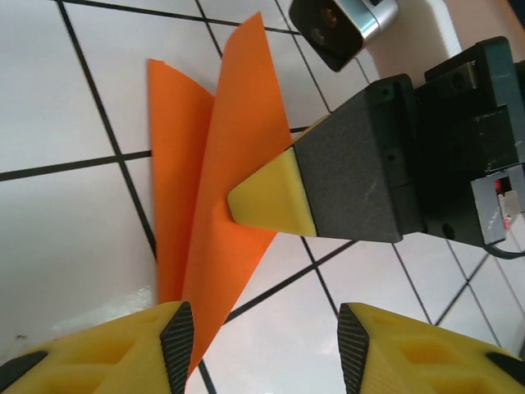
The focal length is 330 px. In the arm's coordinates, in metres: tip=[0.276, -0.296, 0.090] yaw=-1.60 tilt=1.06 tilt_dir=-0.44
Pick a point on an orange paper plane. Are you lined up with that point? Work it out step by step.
Orange paper plane: pixel (234, 165)
Where the gripper would land if it went straight down: (164, 333)
Error right in the picture ≈ 0.005 m
Error up in the picture ≈ 0.069 m
Picture right, in the arm's axes = (cos(yaw), sin(yaw)) = (cos(-1.60), sin(-1.60)) = (-0.029, -1.000)
Picture up, in the arm's axes = (-sin(yaw), cos(yaw)) = (1.000, -0.029)
Move = error right * picture right + error up * picture up = 0.005 * (-0.029, -1.000) + 0.069 * (1.000, -0.029) = (0.069, -0.007) m
New position = tip + move = (0.276, -0.296) + (0.069, -0.007) = (0.345, -0.303) m
Length of the move = sqrt(0.069^2 + (-0.007)^2) = 0.069 m
Lined up (within 0.02 m)? 0.069 >= 0.02, so no
